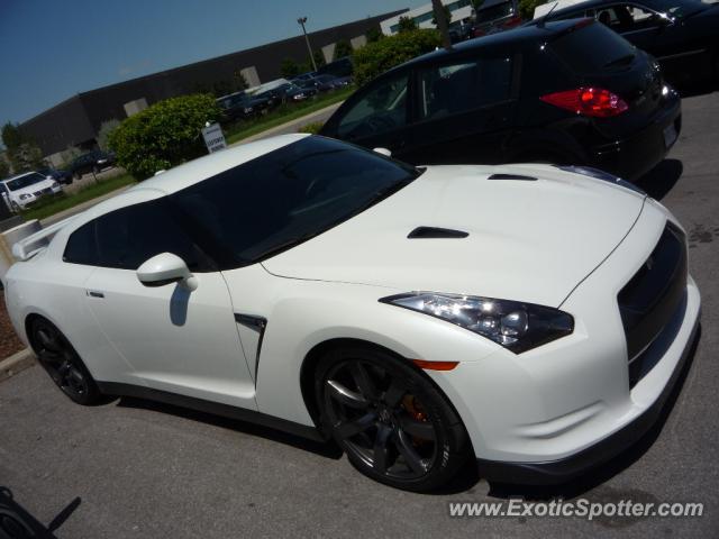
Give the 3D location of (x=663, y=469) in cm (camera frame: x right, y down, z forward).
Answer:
(117, 77, 248)

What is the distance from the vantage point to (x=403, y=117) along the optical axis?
19.0ft

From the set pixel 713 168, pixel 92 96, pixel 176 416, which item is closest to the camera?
pixel 176 416

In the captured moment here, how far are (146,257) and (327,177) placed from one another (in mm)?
1090

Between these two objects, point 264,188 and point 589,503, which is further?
point 264,188

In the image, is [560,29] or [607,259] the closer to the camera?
[607,259]

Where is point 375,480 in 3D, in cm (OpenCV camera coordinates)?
(7, 93, 285)

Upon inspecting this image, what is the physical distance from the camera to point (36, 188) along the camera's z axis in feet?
92.4

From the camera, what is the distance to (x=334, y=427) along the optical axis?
2.84m

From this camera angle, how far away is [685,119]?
759 centimetres

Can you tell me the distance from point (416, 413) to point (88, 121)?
207 feet

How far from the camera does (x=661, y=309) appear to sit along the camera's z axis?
2.54 meters

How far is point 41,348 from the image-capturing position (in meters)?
4.59

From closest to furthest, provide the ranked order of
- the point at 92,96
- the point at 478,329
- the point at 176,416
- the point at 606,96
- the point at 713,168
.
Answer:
the point at 478,329
the point at 176,416
the point at 606,96
the point at 713,168
the point at 92,96

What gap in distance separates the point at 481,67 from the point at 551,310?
139 inches

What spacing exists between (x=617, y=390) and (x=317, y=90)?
1424 inches

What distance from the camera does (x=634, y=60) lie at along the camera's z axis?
525 cm

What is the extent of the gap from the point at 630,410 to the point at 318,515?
1346mm

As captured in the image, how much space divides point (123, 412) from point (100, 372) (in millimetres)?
457

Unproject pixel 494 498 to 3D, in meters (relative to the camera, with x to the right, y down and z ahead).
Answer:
(0.54, 0.91, 2.57)

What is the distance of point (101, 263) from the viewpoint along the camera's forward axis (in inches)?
149

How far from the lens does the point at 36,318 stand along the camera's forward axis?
438cm

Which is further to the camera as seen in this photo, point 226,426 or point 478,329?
point 226,426
